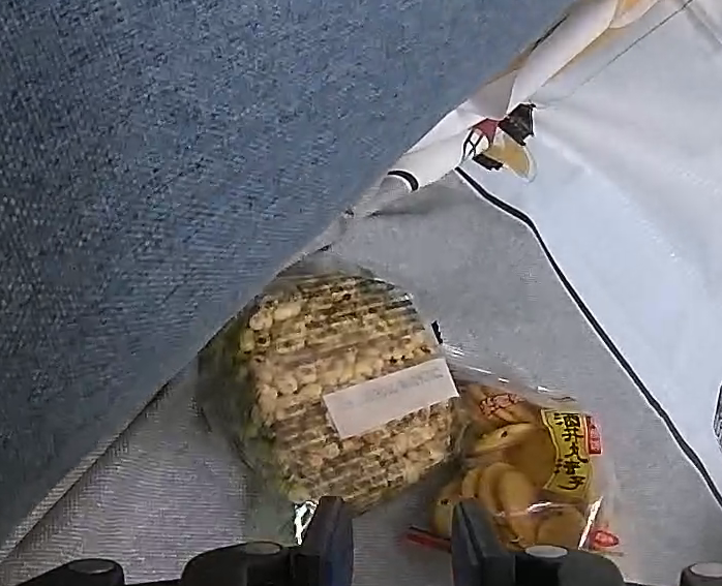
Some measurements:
Q: How distant is the grain cake at x=337, y=401 from the spot at pixel x=449, y=51? [meters] Use a full sentence.
A: The direct distance between the spot at pixel x=449, y=51 and the grain cake at x=337, y=401 works out to 0.11 metres.
Q: Which one is closer to the lens, the cushion at x=17, y=55 or the grain cake at x=337, y=401, in this image? Use a full sentence.
A: Between the cushion at x=17, y=55 and the grain cake at x=337, y=401, the one that comes first in depth is the cushion.
Q: I need to know which of the spot at pixel x=517, y=326 and the spot at pixel x=718, y=468 is farther from the camera. Use a full sentence.
A: Given the spot at pixel x=517, y=326 and the spot at pixel x=718, y=468, the farther one from the lens is the spot at pixel x=718, y=468.
Q: Is the spot at pixel x=449, y=51 nearer to the camera than the spot at pixel x=716, y=28, or the other way round? Use a full sentence.
A: Comparing the spot at pixel x=716, y=28 and the spot at pixel x=449, y=51, the smaller distance from the camera belongs to the spot at pixel x=449, y=51.
Q: What's the spatial distance between the cushion at x=17, y=55 and the spot at pixel x=385, y=70? [meters] Use a full sentence.
A: The distance from the cushion at x=17, y=55 to the spot at pixel x=385, y=70 is 0.09 metres.
Q: Which is farther from the spot the photo was taken from, the spot at pixel x=493, y=441 or the spot at pixel x=397, y=67? Use a full sentence.
A: As for the spot at pixel x=493, y=441 and the spot at pixel x=397, y=67, the farther away is the spot at pixel x=493, y=441.
